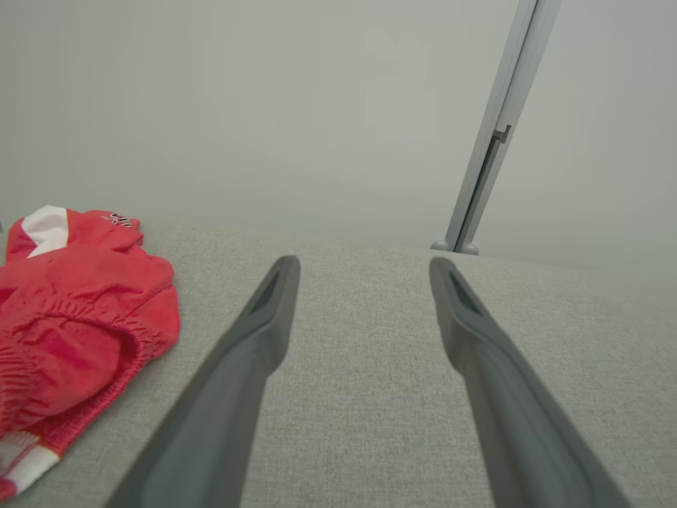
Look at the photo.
From the viewpoint of this photo, the surface at x=571, y=101 is 23.1 inches away.
Seen from the camera, the surface at x=310, y=413 lies at a depth of 8.7 inches.
Out of the surface at x=316, y=290 and the surface at x=46, y=97, closest to the camera is the surface at x=316, y=290.
The straight-line distance between the surface at x=571, y=101 and the surface at x=198, y=109 is 27.0 inches.
